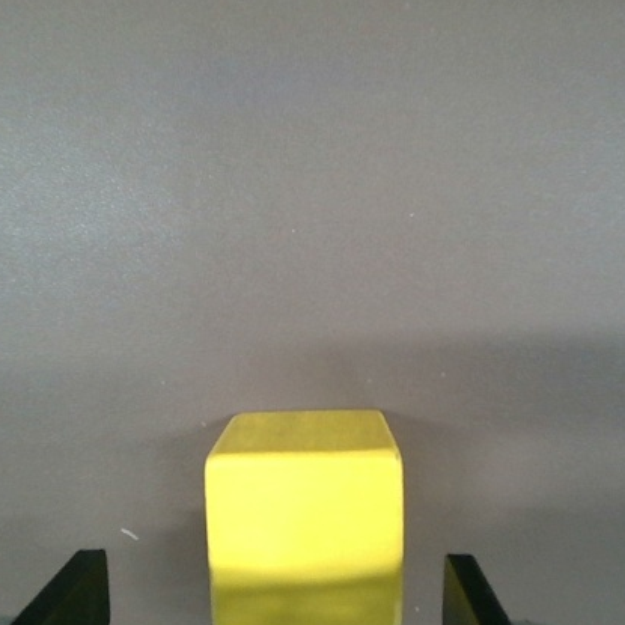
Could you work out how far sideways the hand must move to line up with the block, in millimeters? Tell me briefly.
Answer:
That's 7 mm to the right.
Depth of the block from the viewer, in millimeters? Tell me briefly.
Answer:
About 143 mm.
how about the block, up or down from the tool axis in the gripper cam? Tell me briefly.
Answer:
Up in the wrist-cam view.
